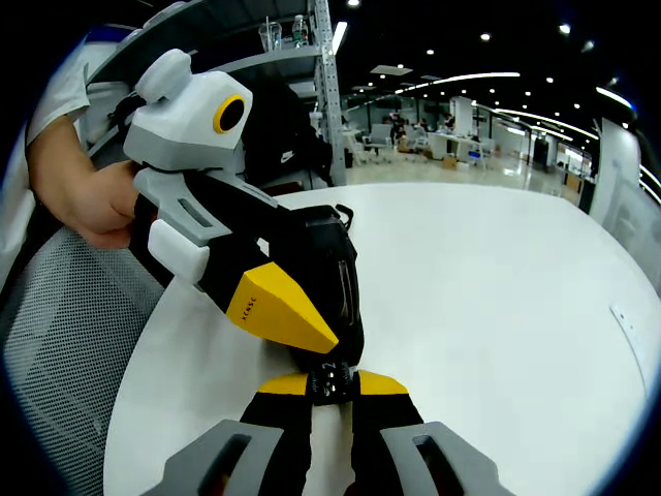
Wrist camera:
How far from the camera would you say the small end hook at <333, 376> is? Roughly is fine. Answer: 11 cm.
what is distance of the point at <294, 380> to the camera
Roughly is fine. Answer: 9 cm.
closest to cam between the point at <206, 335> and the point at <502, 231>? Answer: The point at <206, 335>.
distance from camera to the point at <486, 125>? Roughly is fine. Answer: 361 cm.
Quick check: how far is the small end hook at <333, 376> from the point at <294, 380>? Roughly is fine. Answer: 3 cm.
